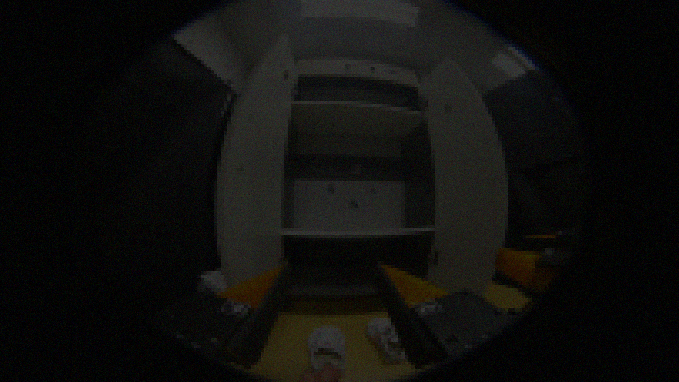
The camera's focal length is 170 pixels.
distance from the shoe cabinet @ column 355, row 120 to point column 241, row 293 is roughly 0.634 m
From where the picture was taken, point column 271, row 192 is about 0.341 m away.
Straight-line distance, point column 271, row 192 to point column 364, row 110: 0.415 m.
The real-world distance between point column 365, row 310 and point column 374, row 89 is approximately 0.898 m.
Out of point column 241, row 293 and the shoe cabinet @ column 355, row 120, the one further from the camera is the shoe cabinet @ column 355, row 120.
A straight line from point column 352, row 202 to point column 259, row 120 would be 0.532 m long.
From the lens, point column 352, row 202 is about 0.702 m away.
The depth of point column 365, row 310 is 0.415 m.
